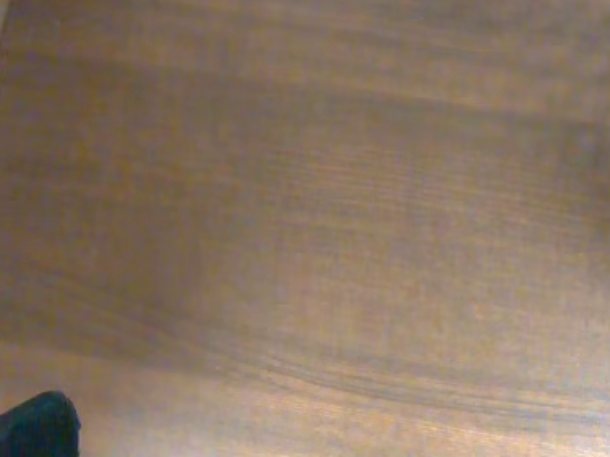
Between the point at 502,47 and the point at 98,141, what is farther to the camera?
the point at 98,141

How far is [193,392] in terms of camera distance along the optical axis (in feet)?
1.536

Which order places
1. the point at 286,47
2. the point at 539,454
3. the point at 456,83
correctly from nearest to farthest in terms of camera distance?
1. the point at 539,454
2. the point at 456,83
3. the point at 286,47

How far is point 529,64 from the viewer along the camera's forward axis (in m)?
0.461

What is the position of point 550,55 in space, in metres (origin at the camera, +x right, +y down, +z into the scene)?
(0.225, -0.159, 0.458)

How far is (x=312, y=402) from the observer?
0.448 metres

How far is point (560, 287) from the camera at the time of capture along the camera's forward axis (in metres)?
0.424

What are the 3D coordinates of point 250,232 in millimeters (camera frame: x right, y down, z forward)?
(-47, 4, 483)

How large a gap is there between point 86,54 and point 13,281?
226mm

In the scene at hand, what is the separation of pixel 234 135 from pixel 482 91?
23.2 centimetres

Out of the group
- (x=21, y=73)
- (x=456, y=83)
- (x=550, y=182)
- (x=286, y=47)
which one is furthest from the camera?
(x=21, y=73)

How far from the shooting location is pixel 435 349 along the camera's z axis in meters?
0.436

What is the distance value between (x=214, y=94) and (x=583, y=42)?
345 millimetres

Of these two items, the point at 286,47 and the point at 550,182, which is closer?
the point at 550,182

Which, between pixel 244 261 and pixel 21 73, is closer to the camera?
pixel 244 261

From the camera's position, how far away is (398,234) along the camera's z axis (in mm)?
458

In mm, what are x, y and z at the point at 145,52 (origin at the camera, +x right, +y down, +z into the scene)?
(-152, -170, 533)

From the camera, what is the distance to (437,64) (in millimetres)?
477

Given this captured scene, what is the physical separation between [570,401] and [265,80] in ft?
1.286

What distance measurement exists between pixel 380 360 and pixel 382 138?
197mm

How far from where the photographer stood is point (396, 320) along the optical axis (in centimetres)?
44.6

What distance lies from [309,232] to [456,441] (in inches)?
8.54

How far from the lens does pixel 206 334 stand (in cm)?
47.4
